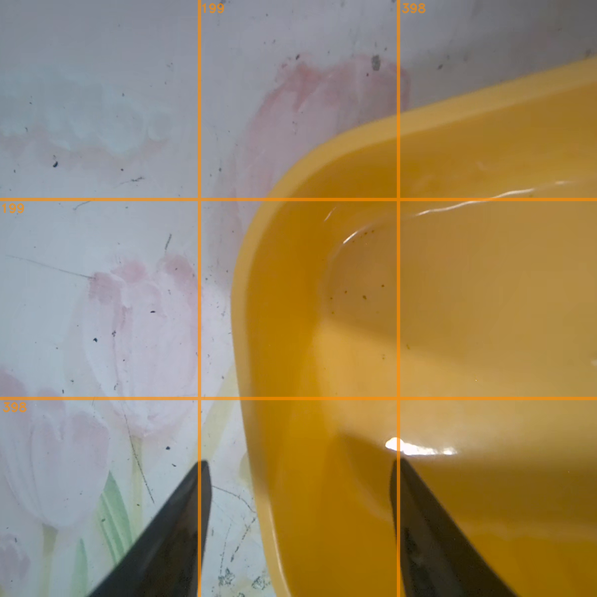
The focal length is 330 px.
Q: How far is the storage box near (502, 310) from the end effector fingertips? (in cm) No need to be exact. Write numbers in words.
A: Eleven centimetres.
